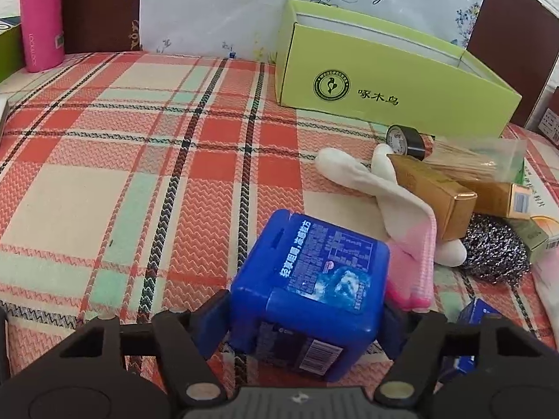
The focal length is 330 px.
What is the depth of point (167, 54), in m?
0.387
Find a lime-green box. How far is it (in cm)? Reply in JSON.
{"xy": [346, 63], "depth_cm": 28.6}
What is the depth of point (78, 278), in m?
0.149
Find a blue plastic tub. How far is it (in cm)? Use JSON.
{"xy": [307, 292], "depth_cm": 11.3}
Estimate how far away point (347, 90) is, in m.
0.307
